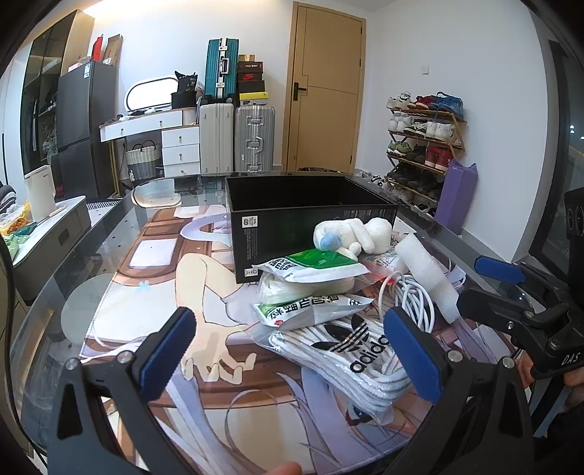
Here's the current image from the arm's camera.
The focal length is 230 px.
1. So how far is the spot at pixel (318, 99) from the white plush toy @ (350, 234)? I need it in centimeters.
249.2 cm.
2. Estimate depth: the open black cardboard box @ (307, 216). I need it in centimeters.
19.2 cm.
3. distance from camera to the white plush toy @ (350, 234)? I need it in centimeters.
19.1 cm.
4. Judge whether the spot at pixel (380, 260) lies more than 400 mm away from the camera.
No.
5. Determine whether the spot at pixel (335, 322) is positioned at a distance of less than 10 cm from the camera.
No.
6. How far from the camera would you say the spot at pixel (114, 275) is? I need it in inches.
7.5 in.
